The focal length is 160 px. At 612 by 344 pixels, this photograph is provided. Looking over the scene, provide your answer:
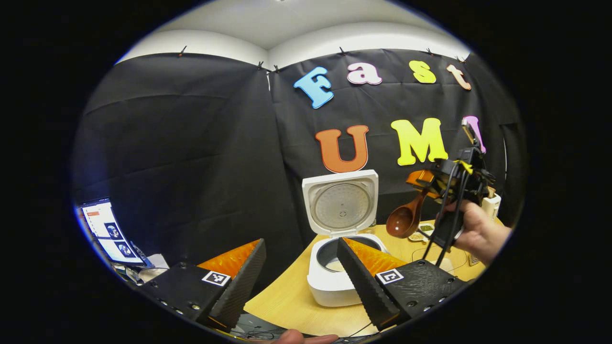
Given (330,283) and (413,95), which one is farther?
(413,95)

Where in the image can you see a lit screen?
(107, 231)

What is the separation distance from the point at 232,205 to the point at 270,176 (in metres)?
0.30

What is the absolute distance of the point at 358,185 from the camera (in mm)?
416

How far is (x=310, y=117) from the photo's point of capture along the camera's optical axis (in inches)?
35.39

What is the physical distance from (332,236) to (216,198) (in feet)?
1.79

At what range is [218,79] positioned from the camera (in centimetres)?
58.4

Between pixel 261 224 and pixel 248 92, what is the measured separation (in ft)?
2.97

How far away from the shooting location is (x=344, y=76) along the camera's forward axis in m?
0.78

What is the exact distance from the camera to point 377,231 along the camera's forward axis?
636 mm

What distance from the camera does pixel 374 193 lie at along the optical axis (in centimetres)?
42.2

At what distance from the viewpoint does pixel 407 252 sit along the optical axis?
406 mm

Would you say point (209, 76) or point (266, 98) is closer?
point (209, 76)

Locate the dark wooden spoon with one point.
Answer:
(405, 220)

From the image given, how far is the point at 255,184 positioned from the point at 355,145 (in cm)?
61.1

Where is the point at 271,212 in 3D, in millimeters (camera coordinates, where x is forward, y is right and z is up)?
(858, -198, -262)

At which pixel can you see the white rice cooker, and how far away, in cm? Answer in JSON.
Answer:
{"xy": [334, 286], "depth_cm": 23.7}

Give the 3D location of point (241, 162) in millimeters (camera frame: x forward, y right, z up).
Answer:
(743, -330, 62)

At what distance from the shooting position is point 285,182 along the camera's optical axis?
970 millimetres
